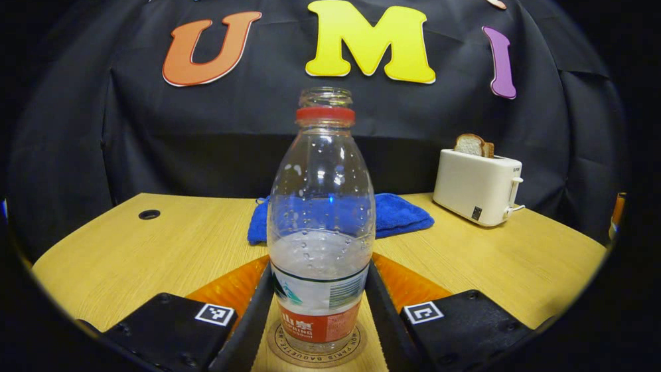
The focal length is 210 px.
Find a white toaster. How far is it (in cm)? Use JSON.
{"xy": [478, 181], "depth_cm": 34.4}
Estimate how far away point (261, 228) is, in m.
0.329
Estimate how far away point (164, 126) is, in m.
0.423
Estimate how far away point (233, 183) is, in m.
0.492
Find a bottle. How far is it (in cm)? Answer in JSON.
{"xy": [322, 214], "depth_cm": 9.4}
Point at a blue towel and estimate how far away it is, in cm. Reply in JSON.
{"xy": [401, 218], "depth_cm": 36.1}
